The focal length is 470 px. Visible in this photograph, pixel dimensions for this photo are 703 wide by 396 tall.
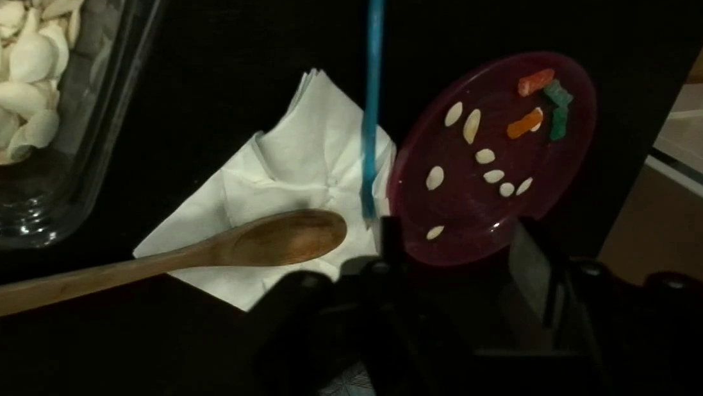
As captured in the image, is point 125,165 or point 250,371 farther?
point 125,165

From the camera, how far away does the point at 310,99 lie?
0.261m

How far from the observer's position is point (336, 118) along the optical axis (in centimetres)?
27.9

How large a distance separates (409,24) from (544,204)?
0.224 meters

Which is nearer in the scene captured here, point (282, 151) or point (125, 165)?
point (125, 165)

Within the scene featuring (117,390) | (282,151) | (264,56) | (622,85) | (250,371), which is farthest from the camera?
(622,85)

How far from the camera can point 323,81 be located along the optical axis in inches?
10.23

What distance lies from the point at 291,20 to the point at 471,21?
0.115 metres

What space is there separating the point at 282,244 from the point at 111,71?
0.539 feet

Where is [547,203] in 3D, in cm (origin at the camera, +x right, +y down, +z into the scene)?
(17.4, 0.5, 41.2)

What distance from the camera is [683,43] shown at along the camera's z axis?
0.383 metres

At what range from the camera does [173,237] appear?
0.935 feet

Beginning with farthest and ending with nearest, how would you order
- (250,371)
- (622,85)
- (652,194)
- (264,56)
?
1. (652,194)
2. (622,85)
3. (264,56)
4. (250,371)

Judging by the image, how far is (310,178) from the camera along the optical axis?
0.297 metres

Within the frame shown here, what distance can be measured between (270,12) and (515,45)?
16.8 cm

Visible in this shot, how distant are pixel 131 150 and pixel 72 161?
0.176ft

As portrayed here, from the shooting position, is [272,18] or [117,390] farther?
[117,390]

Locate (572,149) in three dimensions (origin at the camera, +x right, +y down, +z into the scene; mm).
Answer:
(181, -39, 379)

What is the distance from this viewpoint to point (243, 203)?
29.0 cm

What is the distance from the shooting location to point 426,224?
36.5 cm

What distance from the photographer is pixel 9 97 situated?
0.579ft

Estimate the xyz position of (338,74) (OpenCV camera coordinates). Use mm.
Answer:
(-7, -70, 269)

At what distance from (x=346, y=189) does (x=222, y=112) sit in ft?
0.320
